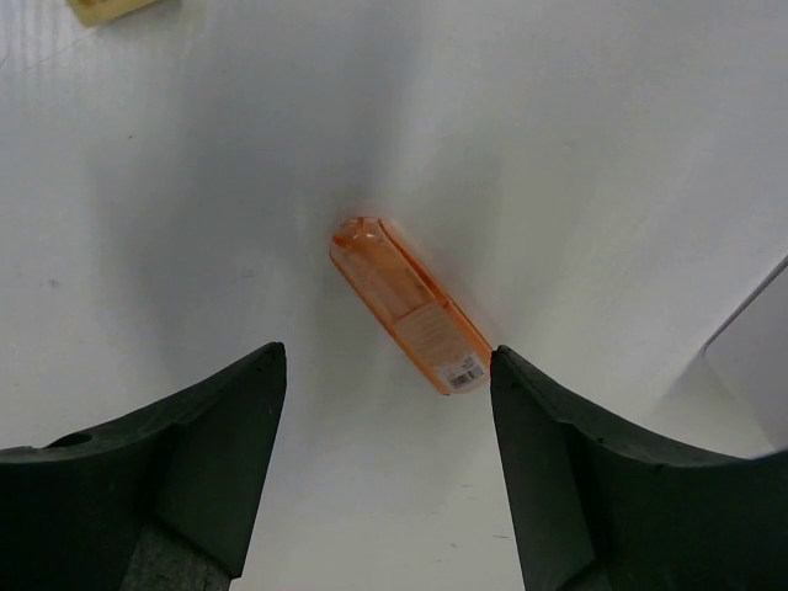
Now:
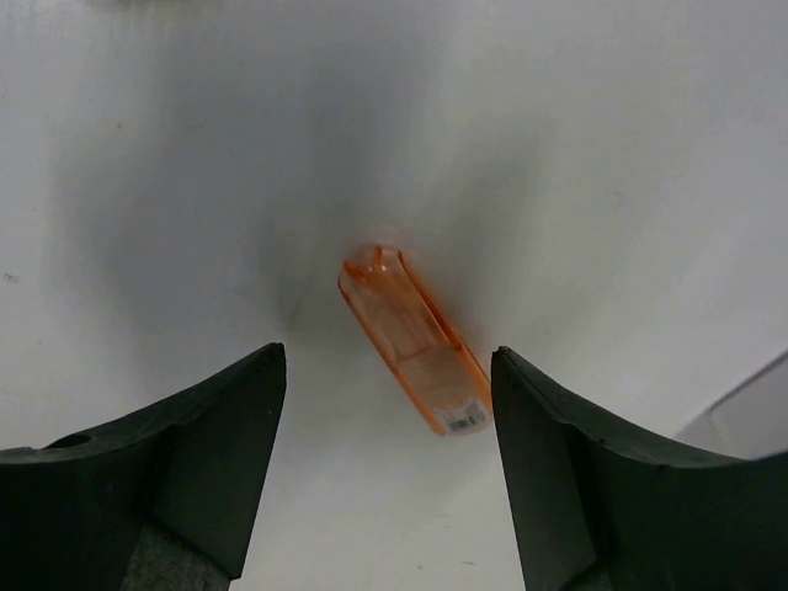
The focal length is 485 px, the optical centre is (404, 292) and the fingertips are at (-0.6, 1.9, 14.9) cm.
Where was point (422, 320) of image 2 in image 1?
[409, 281]
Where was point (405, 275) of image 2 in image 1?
[388, 240]
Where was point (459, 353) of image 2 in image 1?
[447, 310]
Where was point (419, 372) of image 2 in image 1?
[413, 330]
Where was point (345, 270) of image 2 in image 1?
[334, 241]
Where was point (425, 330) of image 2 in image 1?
[413, 290]
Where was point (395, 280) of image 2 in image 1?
[379, 245]
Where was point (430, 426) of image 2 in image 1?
[433, 385]
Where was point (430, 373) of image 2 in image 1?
[423, 331]
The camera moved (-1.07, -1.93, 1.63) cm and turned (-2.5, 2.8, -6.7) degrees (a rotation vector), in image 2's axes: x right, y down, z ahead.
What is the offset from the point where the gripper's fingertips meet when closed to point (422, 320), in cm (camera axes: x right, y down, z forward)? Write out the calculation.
Match in image 1: (409, 281)
Lens distortion: small
Corrected for the turn = (409, 281) rotated by (2.5, -2.8, 6.7) degrees = (388, 259)
Disparity in y = 259 − 320 = -61 px
Pixels from centre = 259 − 292 = -33 px
Depth = (focal length × move down − pixels from centre × move ahead) / disparity = (485 × (-1.93) − (-33) × 1.63) / (-61) = (-936.05 − (-53.79)) / (-61) = -882.26 / (-61) = 14.5 cm
Right of the camera = (x − centre x) × depth / focal length = (422 − 404) × 14.5 / 485 = 0.5 cm
Down from the camera = (y − centre y) × depth / focal length = (320 − 292) × 14.5 / 485 = 0.8 cm
From the fingertips = (right, down, depth) − fingertips = (0.5, 0.8, 14.5) − (-0.6, 1.9, 14.9) = (1.1, -1.1, -0.4) cm
Would the fingertips close on that exact spot? maybe
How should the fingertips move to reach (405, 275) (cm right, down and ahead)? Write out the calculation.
Match in image 1: (388, 240)
Lens distortion: small
Corrected for the turn = (388, 240) rotated by (2.5, -2.8, 6.7) degrees = (372, 215)
Disparity in y = 215 − 275 = -60 px
Pixels from centre = 215 − 292 = -77 px
Depth = (focal length × move down − pixels from centre × move ahead) / disparity = (485 × (-1.93) − (-77) × 1.63) / (-60) = (-936.05 − (-125.51)) / (-60) = -810.54 / (-60) = 13.5 cm
Right of the camera = (x − centre x) × depth / focal length = (405 − 404) × 13.5 / 485 = 0.0 cm
Down from the camera = (y − centre y) × depth / focal length = (275 − 292) × 13.5 / 485 = -0.5 cm
From the fingertips = (right, down, depth) − fingertips = (0.0, -0.5, 13.5) − (-0.6, 1.9, 14.9) = (0.6, -2.4, -1.4) cm
Would the fingertips close on that exact spot? no
